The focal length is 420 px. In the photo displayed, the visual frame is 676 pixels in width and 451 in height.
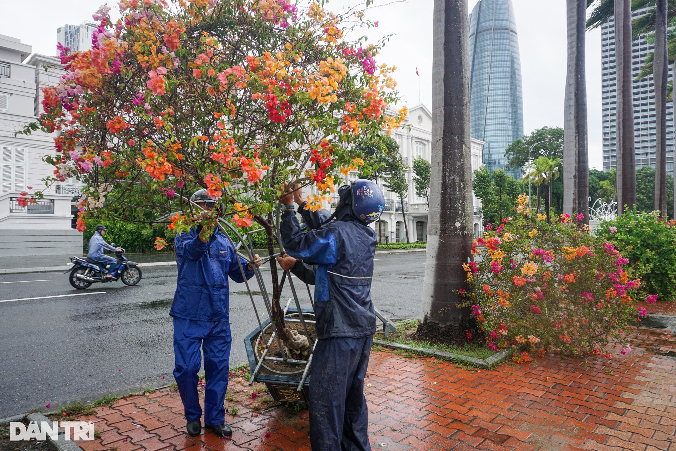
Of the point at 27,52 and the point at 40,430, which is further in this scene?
the point at 27,52

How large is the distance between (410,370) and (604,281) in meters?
2.59

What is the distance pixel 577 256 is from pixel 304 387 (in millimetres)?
3782

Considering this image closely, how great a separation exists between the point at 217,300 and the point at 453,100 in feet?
12.3

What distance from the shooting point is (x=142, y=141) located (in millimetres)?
2596

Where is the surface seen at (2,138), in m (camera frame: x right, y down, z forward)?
(-17.54, -4.52, 22.14)

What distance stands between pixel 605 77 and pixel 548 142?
1089 inches

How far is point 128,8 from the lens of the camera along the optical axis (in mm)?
2510

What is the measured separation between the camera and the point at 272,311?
3387 mm

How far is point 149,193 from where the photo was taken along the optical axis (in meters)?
2.90

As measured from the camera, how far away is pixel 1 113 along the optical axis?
22234 mm

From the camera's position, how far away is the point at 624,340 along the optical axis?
5.57 meters

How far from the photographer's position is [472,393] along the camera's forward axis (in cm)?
385

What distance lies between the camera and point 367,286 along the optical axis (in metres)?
2.70

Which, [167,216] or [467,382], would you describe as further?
[467,382]

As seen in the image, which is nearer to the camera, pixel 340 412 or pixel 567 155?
pixel 340 412

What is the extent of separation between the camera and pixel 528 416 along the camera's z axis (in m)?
3.39

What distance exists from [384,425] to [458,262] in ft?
7.99

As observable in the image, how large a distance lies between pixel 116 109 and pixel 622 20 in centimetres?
1364

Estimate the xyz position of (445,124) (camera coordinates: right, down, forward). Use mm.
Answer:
(1325, -1247, 5219)

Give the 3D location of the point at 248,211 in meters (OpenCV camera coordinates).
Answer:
(-0.50, -0.08, 2.36)

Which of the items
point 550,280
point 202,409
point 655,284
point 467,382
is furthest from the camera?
point 655,284

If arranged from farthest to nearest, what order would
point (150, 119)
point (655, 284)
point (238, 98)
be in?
point (655, 284)
point (238, 98)
point (150, 119)
